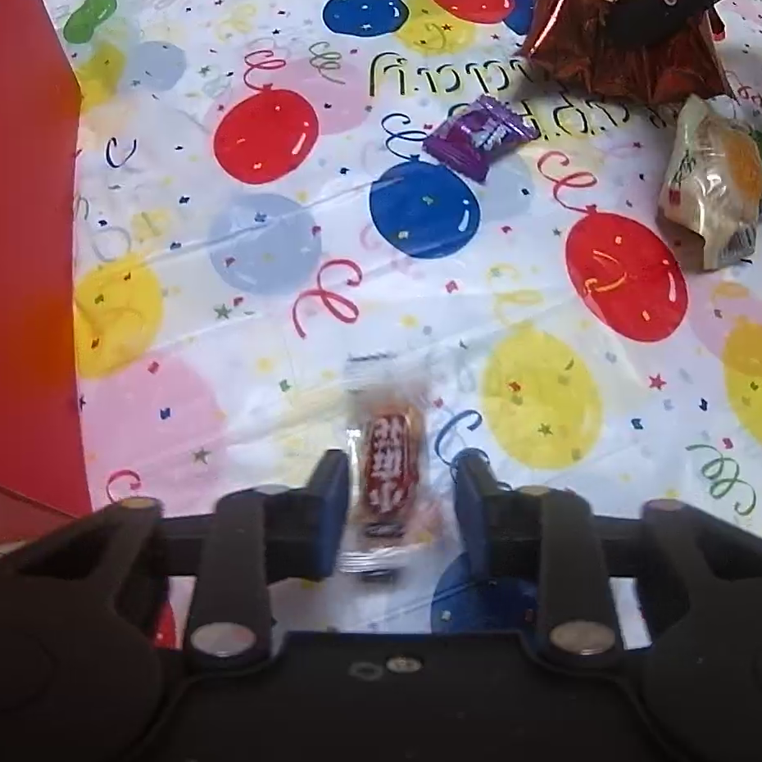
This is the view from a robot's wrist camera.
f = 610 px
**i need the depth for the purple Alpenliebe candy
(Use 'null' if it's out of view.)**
Depth: 21.3 centimeters.

